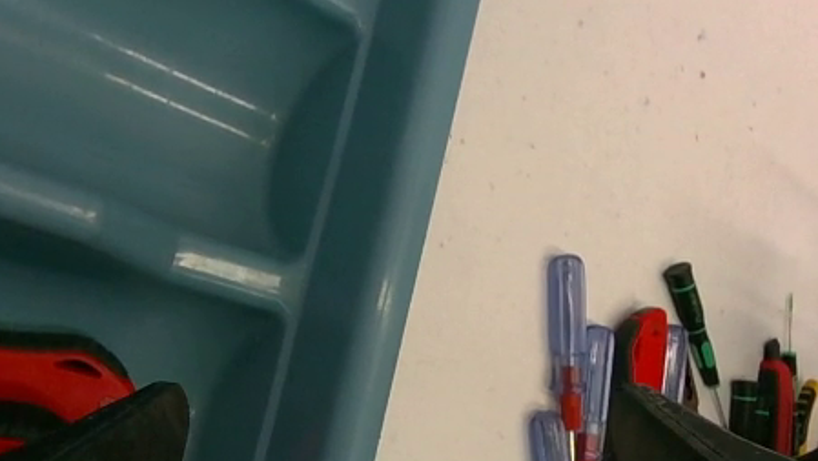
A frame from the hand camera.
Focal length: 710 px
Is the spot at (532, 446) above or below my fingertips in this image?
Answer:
below
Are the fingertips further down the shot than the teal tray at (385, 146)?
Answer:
yes
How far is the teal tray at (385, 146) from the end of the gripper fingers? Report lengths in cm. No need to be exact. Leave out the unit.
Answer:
13
